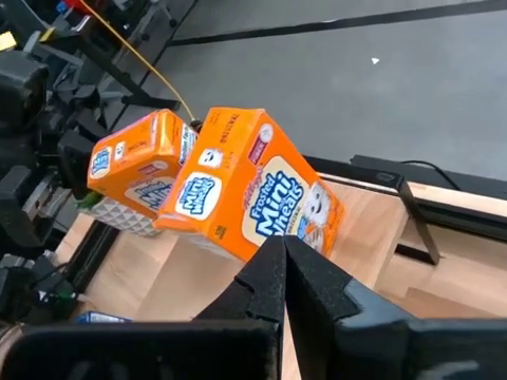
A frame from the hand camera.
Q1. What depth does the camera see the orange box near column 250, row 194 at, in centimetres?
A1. 16.0 cm or so.

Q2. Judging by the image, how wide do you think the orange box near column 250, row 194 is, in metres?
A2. I'd put it at 0.065 m.

